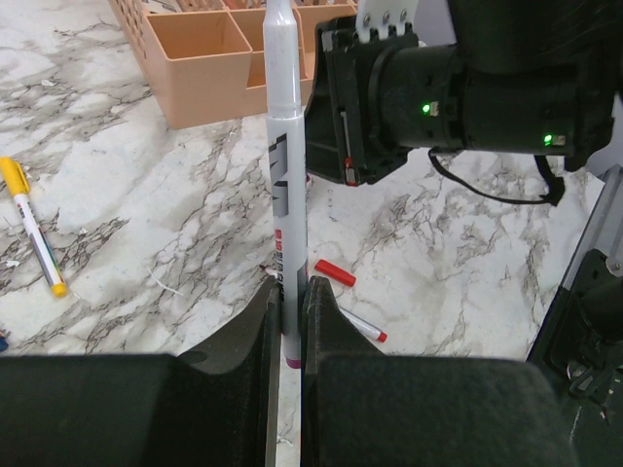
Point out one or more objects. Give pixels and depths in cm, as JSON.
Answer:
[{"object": "silver-grey pen", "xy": [282, 146], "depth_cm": 9.8}]

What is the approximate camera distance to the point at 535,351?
401 millimetres

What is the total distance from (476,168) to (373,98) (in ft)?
1.16

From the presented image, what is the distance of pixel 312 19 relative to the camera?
45.0 centimetres

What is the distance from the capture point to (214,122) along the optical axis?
16.84 inches

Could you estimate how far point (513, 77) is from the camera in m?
0.17

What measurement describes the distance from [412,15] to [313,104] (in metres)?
0.08

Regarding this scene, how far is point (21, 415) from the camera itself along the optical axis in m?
0.03

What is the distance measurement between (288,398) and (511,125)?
10.08 inches

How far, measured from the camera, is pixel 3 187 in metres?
0.33

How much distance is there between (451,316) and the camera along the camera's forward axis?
0.39 meters

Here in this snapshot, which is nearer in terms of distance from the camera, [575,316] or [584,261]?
[575,316]

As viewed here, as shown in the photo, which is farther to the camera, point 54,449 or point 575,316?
point 575,316

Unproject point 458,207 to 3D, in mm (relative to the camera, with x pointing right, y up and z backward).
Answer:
(178, 38, -472)

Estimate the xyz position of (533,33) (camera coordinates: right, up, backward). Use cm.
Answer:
(8.1, 7.6, -13.9)

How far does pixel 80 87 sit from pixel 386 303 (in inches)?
15.45

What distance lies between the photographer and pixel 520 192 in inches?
20.46

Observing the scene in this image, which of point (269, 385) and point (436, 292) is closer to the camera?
point (269, 385)
